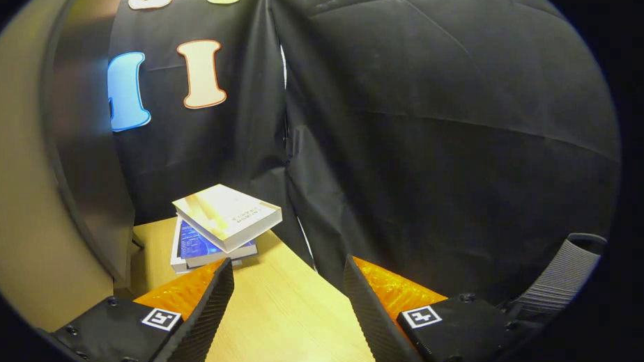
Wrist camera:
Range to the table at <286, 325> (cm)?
Roughly 32.2 cm from the viewpoint.
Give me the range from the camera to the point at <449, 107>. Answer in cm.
Its depth is about 39.4 cm.
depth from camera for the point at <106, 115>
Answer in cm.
It's about 29.5 cm away.
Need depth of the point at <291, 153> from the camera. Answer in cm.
About 85.1 cm.
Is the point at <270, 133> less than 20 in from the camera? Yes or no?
No
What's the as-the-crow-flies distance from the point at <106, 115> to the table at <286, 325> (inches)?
They're about 24.4 in apart.
